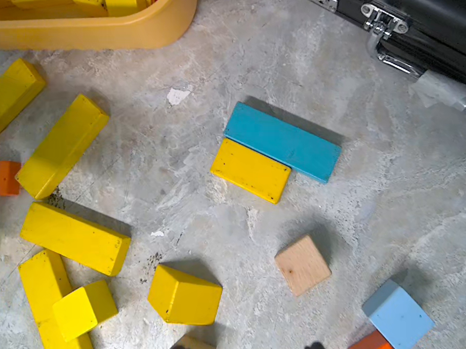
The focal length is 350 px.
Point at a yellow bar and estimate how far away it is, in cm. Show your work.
Pixel: (245, 167)
Edge pixels: (216, 155), (284, 186)
Size in the image = sqrt((284 - 216)^2 + (186 - 155)^2) = 75 px
Real size: about 5.8 cm
Depth = focal length * real size / size in the image = 350 * 5.8 / 75 = 27.1 cm
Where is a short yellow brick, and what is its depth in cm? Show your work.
Pixel: (54, 229)
Edge pixels: (25, 218), (124, 258)
Size in the image = sqrt((124 - 25)^2 + (258 - 218)^2) = 107 px
Real size: about 9.1 cm
Depth = focal length * real size / size in the image = 350 * 9.1 / 107 = 29.8 cm
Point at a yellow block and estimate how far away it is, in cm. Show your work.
Pixel: (74, 131)
Edge pixels: (27, 192), (95, 104)
Size in the image = sqrt((95 - 27)^2 + (192 - 104)^2) = 111 px
Real size: about 9.2 cm
Depth = focal length * real size / size in the image = 350 * 9.2 / 111 = 29.0 cm
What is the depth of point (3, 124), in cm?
31.9
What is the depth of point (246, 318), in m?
0.272
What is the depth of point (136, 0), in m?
0.285
